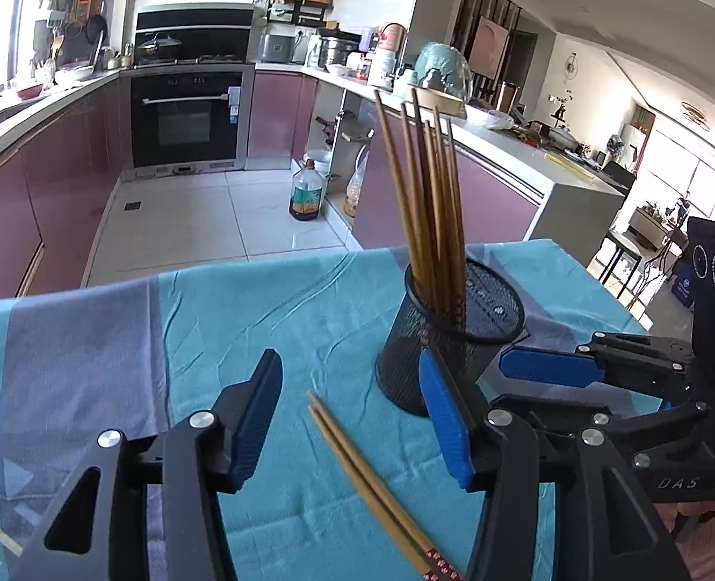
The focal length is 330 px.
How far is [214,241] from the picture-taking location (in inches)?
59.44

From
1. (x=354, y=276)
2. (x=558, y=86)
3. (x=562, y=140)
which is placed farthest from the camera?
(x=558, y=86)

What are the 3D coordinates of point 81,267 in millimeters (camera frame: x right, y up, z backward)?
(-1109, 74, -987)

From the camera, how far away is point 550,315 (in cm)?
38.5

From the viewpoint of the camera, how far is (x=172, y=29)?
1466 mm

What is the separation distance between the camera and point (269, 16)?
1779 millimetres

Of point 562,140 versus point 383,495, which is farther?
point 562,140

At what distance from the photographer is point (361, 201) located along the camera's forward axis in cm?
147.9

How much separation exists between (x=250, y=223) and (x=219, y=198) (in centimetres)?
34.2

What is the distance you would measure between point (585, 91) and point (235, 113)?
480.8cm

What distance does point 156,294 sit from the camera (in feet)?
0.872

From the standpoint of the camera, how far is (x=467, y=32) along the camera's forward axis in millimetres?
2463

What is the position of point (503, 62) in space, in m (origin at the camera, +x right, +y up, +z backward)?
(1.746, 2.644, -2.926)

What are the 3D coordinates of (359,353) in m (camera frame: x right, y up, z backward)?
(0.002, -0.055, -0.288)

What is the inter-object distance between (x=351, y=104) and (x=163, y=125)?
4.045 ft

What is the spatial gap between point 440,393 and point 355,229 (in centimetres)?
150.6

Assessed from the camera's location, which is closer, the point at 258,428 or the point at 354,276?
the point at 258,428

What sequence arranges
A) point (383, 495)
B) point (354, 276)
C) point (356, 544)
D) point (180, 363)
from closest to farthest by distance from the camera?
1. point (356, 544)
2. point (383, 495)
3. point (180, 363)
4. point (354, 276)

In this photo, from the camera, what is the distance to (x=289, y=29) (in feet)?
6.339

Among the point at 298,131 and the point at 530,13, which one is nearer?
the point at 298,131

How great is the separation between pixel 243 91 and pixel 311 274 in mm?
1994

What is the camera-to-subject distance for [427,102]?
39.43 inches

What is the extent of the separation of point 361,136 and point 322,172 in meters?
0.350
